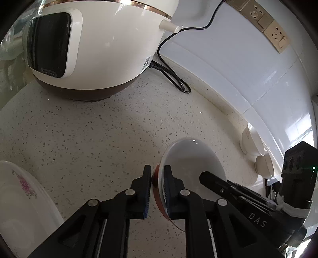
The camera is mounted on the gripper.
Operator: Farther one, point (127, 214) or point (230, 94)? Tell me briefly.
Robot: Looks like point (230, 94).
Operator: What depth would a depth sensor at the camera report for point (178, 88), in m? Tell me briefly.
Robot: Around 0.309 m.
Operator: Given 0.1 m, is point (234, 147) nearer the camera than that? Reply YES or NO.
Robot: NO
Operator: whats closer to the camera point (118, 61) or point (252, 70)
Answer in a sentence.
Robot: Point (118, 61) is nearer the lens.
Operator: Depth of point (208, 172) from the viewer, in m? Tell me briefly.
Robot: 0.143 m, roughly.
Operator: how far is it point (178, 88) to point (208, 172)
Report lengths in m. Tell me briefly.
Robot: roughly 0.241 m
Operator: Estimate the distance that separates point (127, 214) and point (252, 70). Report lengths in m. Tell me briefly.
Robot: Around 0.431 m.
